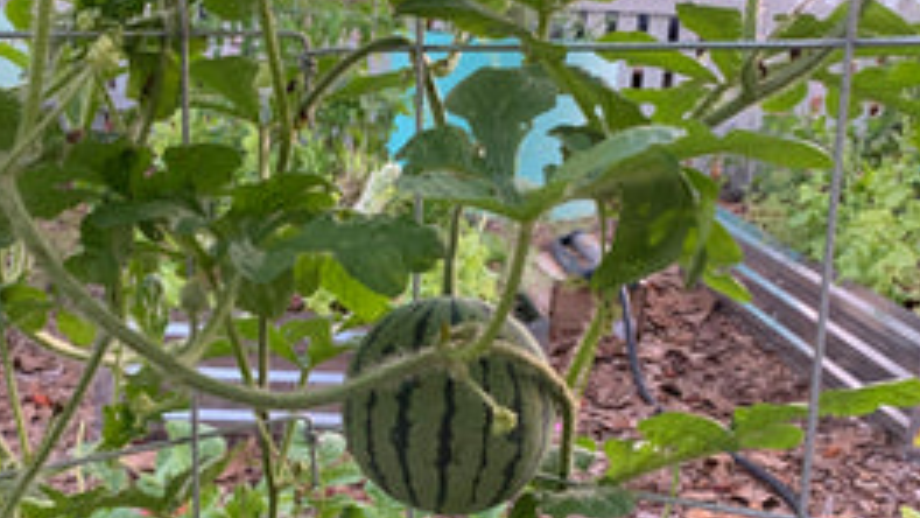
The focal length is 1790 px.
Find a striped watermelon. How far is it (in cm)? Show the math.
Position in the image: (449, 411)
Opposite edges: (390, 313), (505, 498)
Size in pixels = √((505 − 390)² + (498 − 313)²) = 218 px
Physical size ≈ 11.0 cm
Distance from the camera = focal length × physical size / size in pixels = 1790 × 11.0 / 218 = 90.3 cm
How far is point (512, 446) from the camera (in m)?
0.89
